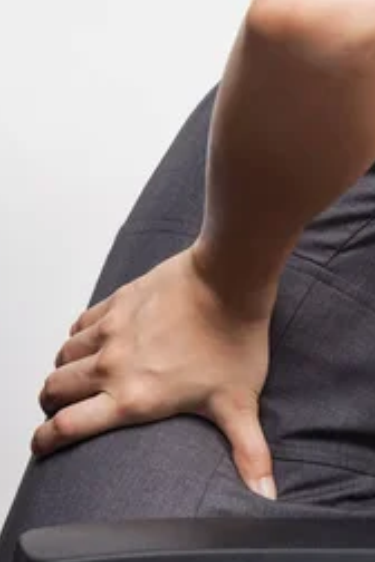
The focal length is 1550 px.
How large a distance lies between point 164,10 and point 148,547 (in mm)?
1210

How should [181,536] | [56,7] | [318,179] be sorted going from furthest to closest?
1. [56,7]
2. [318,179]
3. [181,536]

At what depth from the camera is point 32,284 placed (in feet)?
5.25

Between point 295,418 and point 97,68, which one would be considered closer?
point 295,418

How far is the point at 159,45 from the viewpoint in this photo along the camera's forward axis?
1638 mm

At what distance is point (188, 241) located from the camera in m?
0.81

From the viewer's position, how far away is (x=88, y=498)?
0.69m

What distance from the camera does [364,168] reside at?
0.67 meters

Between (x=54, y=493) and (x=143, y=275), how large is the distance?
14cm

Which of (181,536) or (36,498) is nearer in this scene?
(181,536)

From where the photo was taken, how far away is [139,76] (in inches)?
64.2

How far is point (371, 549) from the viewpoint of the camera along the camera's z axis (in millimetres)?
506

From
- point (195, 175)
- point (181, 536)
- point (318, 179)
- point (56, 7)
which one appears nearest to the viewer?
point (181, 536)

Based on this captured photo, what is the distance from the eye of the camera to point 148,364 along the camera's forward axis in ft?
2.39

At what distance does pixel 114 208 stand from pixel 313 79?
0.99 m

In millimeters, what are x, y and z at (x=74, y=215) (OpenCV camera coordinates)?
(-117, -68, 1613)

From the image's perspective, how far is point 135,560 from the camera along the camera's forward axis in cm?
48

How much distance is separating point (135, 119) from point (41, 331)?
244 millimetres

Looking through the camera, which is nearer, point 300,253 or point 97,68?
point 300,253

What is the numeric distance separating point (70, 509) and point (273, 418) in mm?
109

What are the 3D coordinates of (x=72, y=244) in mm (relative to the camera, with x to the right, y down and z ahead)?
(-120, -38, 1613)

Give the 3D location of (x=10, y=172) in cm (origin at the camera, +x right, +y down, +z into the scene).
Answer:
(-18, -11, 160)

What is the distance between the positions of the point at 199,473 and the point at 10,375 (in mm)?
910
